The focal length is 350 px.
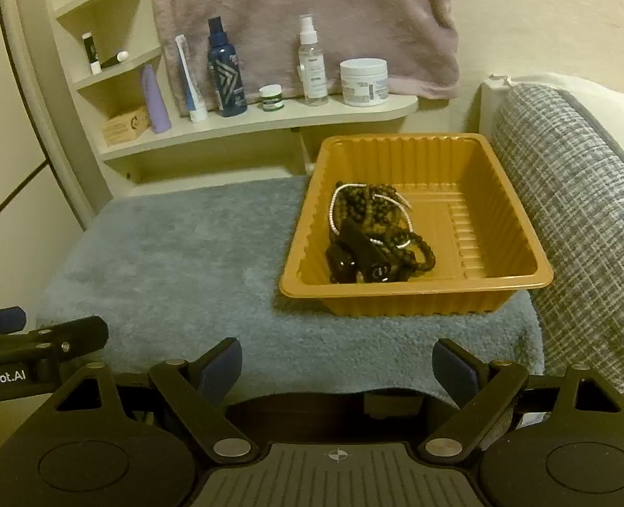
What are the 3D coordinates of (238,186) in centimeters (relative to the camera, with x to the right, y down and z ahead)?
(-10.8, -9.7, 51.1)

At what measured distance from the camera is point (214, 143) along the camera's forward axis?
0.57 metres

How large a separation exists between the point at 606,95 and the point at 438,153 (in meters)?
0.28

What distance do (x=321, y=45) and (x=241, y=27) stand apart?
11.8cm

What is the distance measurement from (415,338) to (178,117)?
0.49m

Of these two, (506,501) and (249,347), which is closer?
(506,501)

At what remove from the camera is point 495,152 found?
1.271ft

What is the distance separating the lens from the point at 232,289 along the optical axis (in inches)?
14.15

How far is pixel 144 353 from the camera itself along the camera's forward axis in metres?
0.32

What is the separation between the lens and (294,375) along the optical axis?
287 millimetres

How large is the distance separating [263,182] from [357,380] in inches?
12.90

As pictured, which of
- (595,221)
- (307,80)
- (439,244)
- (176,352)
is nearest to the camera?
(595,221)

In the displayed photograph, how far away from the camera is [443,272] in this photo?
13.22 inches

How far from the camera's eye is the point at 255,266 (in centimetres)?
38.0

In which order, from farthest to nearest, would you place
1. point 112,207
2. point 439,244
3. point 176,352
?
point 112,207, point 439,244, point 176,352

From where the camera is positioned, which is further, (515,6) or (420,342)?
(515,6)

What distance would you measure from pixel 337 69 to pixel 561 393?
1.622 feet

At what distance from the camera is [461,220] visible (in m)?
0.39

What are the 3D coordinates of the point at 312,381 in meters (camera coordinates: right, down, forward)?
(-0.001, 0.105, 0.282)

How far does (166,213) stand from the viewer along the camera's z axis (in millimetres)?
493

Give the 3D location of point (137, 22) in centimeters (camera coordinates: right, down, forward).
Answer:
(-28.1, -36.0, 43.1)

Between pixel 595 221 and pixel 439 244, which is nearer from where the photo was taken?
pixel 595 221

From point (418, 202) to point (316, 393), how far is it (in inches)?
10.46
